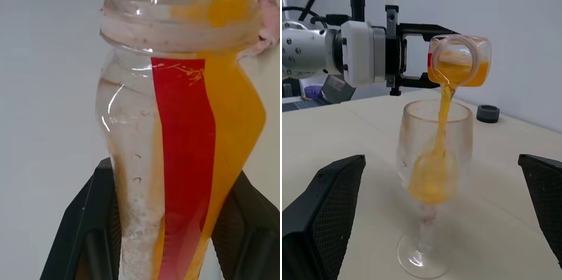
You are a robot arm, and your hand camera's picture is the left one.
What's the distance between the surface at 139,198 and the surface at 201,246? Answer: Roughly 32 millimetres
What's the distance between the surface at 275,45 and the surface at 143,270? Answer: Roughly 416 millimetres
What's the distance between the surface at 213,215 and the surface at 137,214? Answer: Roughly 23 millimetres
i need the depth for the surface at 201,246 Answer: Roughly 80 millimetres
